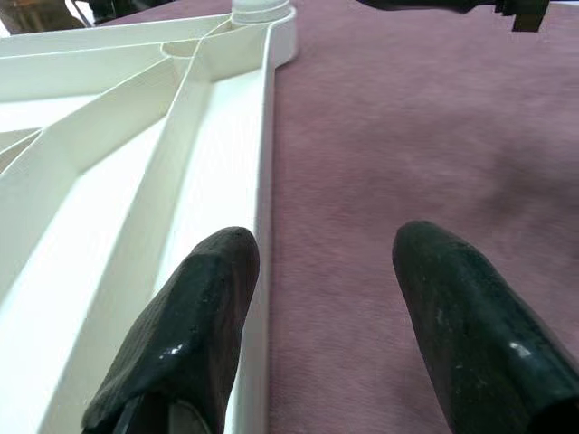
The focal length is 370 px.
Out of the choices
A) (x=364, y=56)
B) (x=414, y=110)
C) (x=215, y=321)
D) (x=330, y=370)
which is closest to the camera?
(x=215, y=321)

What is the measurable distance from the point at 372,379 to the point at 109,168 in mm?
201

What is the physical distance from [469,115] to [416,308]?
0.747 ft

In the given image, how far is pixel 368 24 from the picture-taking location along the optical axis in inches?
16.63

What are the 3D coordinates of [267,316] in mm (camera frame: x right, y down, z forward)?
(-12, 45, 159)

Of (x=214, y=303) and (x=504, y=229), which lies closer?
(x=214, y=303)

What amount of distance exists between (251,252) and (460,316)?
2.03 inches

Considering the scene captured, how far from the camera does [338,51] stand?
0.376 metres

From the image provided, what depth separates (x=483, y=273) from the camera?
0.220 ft

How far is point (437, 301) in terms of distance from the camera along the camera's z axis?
0.072m

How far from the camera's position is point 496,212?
19.4cm

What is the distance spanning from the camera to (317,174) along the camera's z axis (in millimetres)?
232

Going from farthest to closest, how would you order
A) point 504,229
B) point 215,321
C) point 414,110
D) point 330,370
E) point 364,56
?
point 364,56, point 414,110, point 504,229, point 330,370, point 215,321

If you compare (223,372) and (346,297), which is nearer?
(223,372)

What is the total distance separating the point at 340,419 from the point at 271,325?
4.6 centimetres

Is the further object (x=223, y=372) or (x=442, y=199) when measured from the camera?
(x=442, y=199)

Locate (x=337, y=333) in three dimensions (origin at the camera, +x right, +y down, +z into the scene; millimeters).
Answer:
(17, 50, 152)

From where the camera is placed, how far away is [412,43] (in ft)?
1.223

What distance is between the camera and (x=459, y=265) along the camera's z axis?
70 mm

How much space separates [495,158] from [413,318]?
0.180 meters

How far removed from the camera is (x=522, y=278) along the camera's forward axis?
165 mm

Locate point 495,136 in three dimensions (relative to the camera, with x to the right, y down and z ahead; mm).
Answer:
(133, -51, 245)

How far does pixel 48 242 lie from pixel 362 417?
0.606ft
